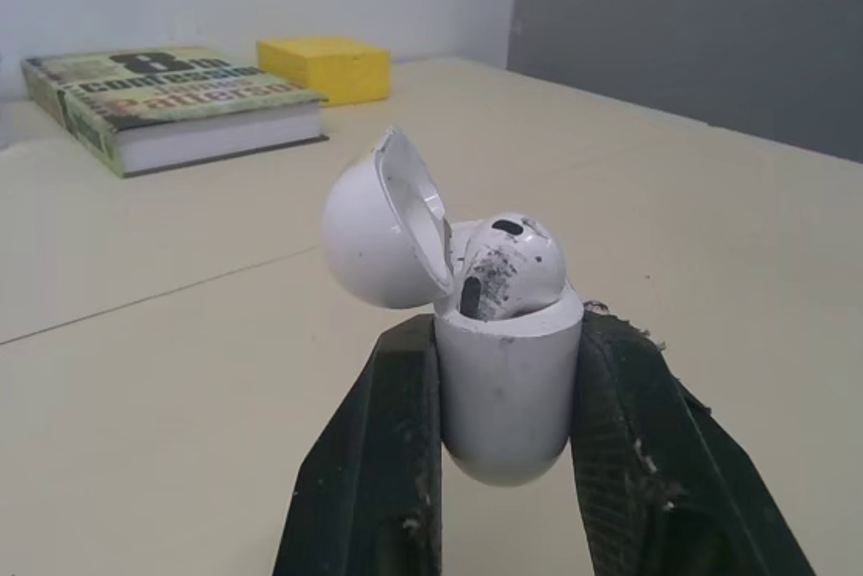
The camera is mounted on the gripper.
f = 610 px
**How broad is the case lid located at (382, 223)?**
1.6cm

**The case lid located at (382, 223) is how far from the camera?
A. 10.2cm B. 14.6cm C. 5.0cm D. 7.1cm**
D. 7.1cm

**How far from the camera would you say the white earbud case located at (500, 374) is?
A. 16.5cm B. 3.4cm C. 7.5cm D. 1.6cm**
C. 7.5cm

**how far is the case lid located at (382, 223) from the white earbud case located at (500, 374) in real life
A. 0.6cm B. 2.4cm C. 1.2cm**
B. 2.4cm

